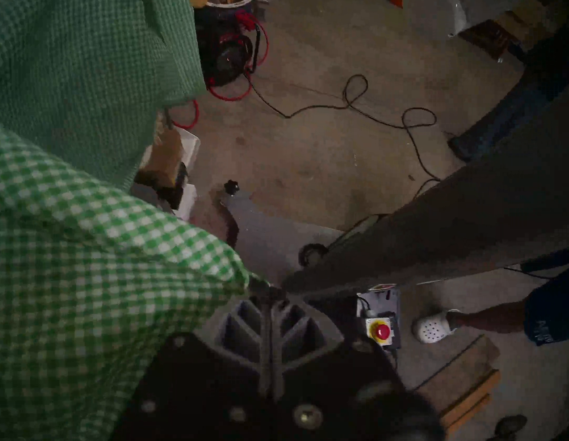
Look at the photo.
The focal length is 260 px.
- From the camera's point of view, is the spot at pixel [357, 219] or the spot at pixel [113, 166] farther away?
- The spot at pixel [357, 219]
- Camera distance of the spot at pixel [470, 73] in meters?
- ~1.98 m
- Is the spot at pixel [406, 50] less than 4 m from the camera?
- Yes
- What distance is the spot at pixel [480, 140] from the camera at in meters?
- ~1.35 m
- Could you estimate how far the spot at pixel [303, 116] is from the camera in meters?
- ~1.39 m
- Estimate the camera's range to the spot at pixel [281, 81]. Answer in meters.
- ~1.45 m
